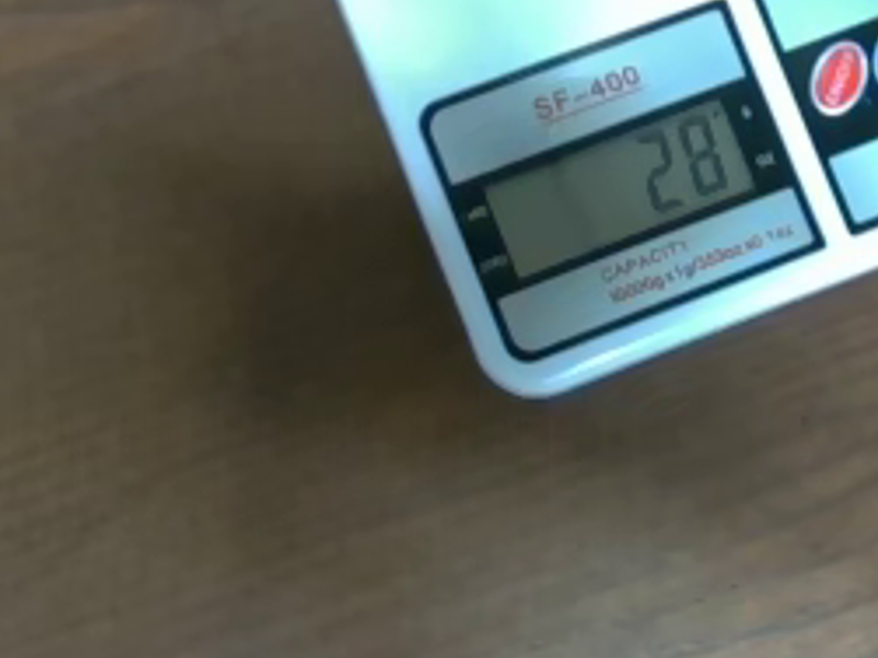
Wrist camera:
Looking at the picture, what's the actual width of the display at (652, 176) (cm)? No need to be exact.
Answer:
2 cm
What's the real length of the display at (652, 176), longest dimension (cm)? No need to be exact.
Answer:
5 cm
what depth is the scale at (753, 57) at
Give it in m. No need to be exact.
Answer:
0.23 m
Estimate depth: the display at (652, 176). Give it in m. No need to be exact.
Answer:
0.23 m
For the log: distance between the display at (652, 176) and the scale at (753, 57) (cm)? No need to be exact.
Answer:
3 cm
